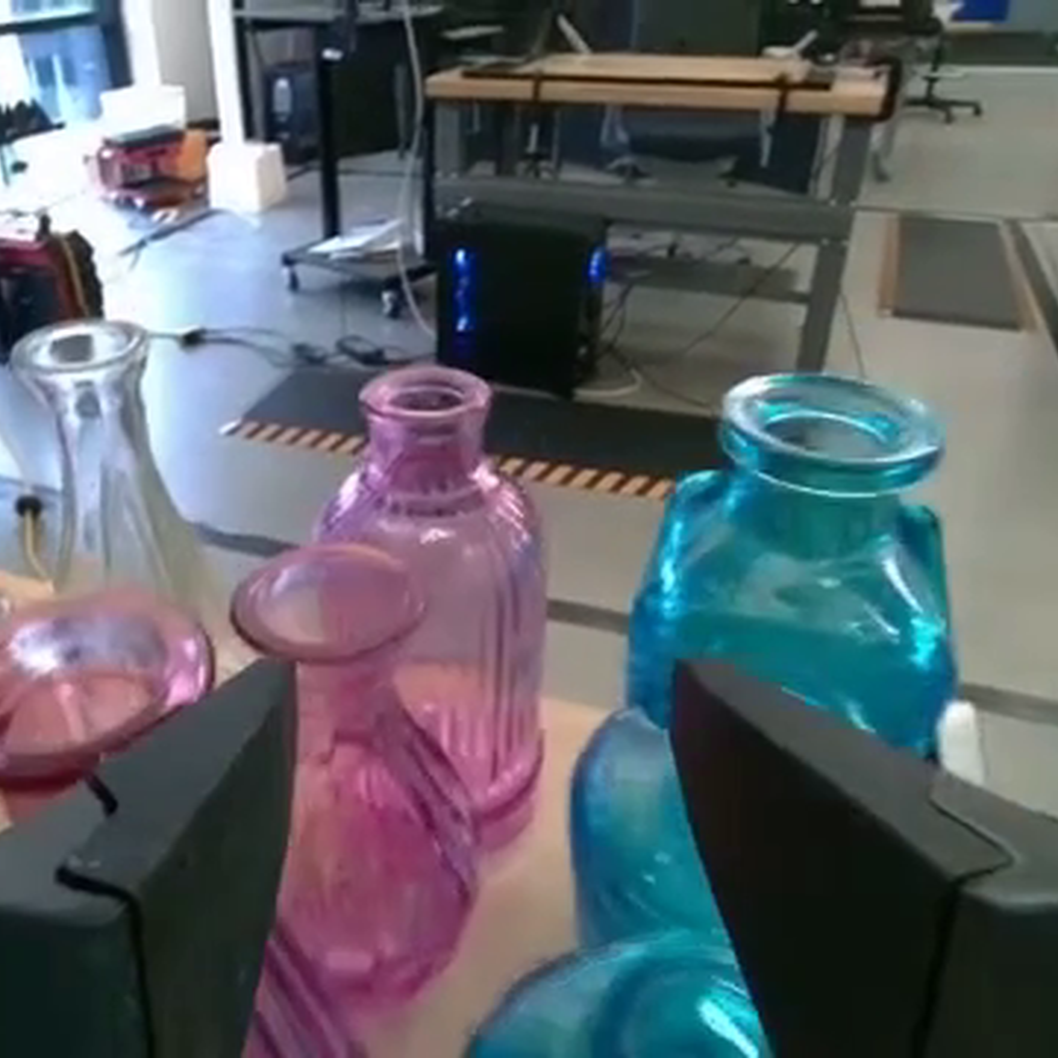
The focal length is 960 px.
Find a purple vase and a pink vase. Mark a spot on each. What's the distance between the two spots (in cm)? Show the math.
Purple vase: at (424, 504), depth: about 22.1 cm
Pink vase: at (377, 886), depth: about 19.3 cm
Offset across the image: about 7.9 cm
Depth offset = 22.1 - 19.3 = 2.8 cm
Distance = sqrt(offset across the image^2 + depth offset^2) = sqrt(7.9^2 + 2.8^2) = 8.4 cm
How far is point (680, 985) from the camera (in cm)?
11.9
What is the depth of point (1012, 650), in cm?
184.3
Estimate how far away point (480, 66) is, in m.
2.981
